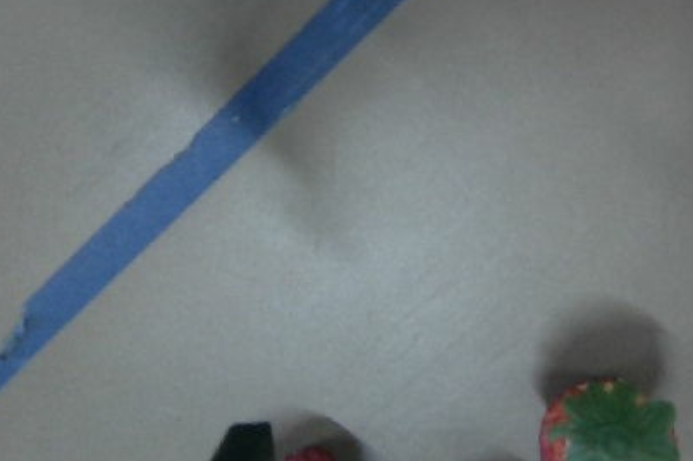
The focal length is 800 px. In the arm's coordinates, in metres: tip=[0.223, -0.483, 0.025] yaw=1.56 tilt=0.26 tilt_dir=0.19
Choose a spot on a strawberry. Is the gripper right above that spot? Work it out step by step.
Strawberry: pixel (607, 446)
Going straight down, the gripper lands at: (497, 347)
Gap right in the picture ≈ 0.021 m
Gap up in the picture ≈ -0.010 m
Picture right, in the arm's axes = (cos(yaw), sin(yaw)) = (cos(1.56), sin(1.56)) = (0.011, 1.000)
Picture up, in the arm's axes = (-sin(yaw), cos(yaw)) = (-1.000, 0.011)
Move = gap right × picture right + gap up × picture up = 0.021 × (0.011, 1.000) + (-0.010) × (-1.000, 0.011) = (0.010, 0.021) m
Target = tip + move = (0.223, -0.483) + (0.010, 0.021) = (0.233, -0.462) m
Length of the move = √(0.010² + 0.021²) = 0.023 m
Lined up (within 0.02 m)? 0.023 ≥ 0.02, so no
